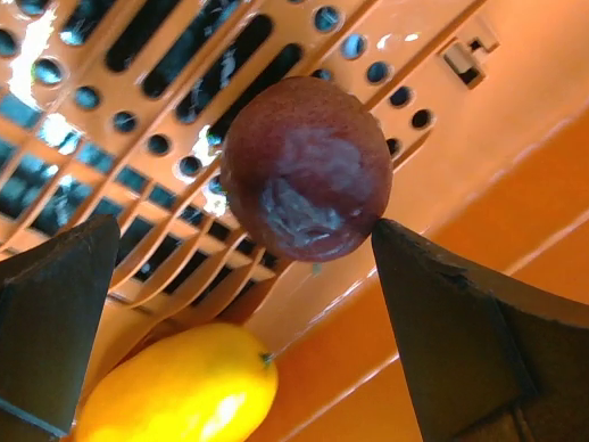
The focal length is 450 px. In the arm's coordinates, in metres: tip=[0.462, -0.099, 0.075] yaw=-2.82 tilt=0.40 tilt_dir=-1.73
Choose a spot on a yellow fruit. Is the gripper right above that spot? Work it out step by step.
Yellow fruit: at (201, 385)
Where the gripper would land: (243, 225)
Offset right in the picture ≈ -0.017 m
Offset up in the picture ≈ -0.081 m
Picture right, in the arm's axes = (cos(yaw), sin(yaw)) = (cos(-2.82), sin(-2.82)) = (-0.949, -0.316)
Picture up, in the arm's axes = (-sin(yaw), cos(yaw)) = (0.316, -0.949)
Move = offset right × picture right + offset up × picture up = -0.017 × (-0.949, -0.316) + (-0.081) × (0.316, -0.949) = (-0.009, 0.082) m
Target = tip + move = (0.462, -0.099) + (-0.009, 0.082) = (0.453, -0.017) m
Length of the move = √((-0.009)² + 0.082²) = 0.082 m
Lined up (within 0.02 m)? 0.082 ≥ 0.02, so no
